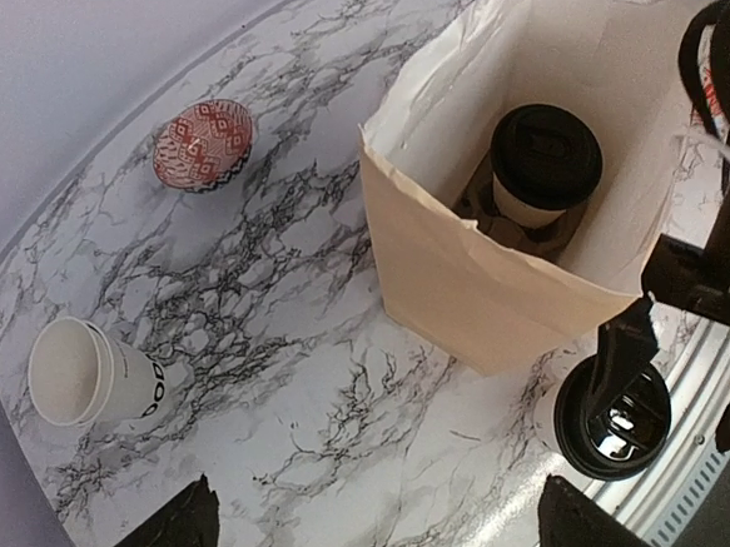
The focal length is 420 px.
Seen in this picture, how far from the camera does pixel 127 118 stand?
52.2cm

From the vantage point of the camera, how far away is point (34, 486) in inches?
14.31

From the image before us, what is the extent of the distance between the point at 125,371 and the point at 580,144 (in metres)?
0.398

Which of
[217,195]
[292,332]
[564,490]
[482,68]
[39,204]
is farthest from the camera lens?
[39,204]

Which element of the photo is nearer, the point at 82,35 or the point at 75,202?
the point at 82,35

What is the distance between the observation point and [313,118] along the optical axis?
474mm

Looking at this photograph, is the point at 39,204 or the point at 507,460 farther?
the point at 39,204

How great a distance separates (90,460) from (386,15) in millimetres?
680

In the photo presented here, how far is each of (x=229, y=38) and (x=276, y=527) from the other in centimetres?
63.8

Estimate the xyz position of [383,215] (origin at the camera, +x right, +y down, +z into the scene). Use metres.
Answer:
(0.007, -0.022, 0.164)

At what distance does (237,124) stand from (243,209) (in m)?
0.101

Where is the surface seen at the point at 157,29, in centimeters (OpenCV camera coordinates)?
(-29.1, -34.2, 47.7)

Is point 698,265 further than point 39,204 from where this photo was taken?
No

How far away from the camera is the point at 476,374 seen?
359 mm

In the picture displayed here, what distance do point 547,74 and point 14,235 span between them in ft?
2.305

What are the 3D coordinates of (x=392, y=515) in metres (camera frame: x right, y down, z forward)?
(0.023, 0.210, 0.326)

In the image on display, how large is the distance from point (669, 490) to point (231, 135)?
0.604 meters

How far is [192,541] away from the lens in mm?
76

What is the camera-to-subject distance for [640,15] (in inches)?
8.20

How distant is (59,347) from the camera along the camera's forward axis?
0.278 metres

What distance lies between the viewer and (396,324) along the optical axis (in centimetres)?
38.3

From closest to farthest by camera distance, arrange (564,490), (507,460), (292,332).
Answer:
(564,490) < (507,460) < (292,332)

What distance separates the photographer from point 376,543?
318 millimetres
